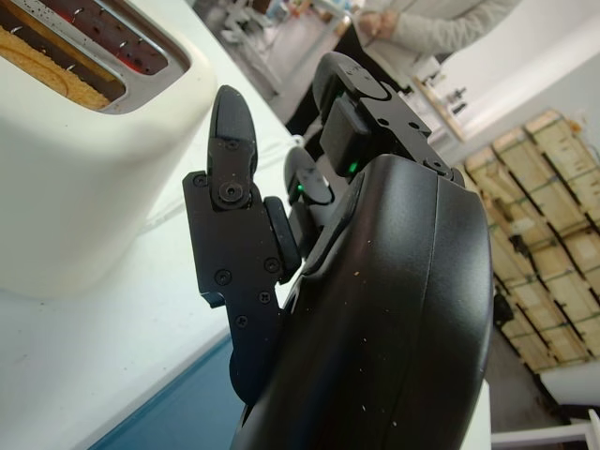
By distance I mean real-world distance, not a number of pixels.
Input: Next, the distance between point <90, 154> and point <545, 198>. Reply in plain English.
Output: Estimated: 3.18 metres.
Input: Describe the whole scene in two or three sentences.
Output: A black robotic hand with jointed fingers and small green lights reaches over a white table, next to a white toaster. Behind it, a person in a light-coloured long-sleeved top is partly visible. The view is tilted, and wooden crate-like structures can be seen in the background on the right.
Input: What's the distance to the toast @ <42, 57> from the camera position? Reply in plain English.
Output: The camera is 0.11 metres from the toast @ <42, 57>.
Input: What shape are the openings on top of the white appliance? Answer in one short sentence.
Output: They are long, narrow slots.
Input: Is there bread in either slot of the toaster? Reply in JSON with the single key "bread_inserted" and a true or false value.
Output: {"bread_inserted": true}
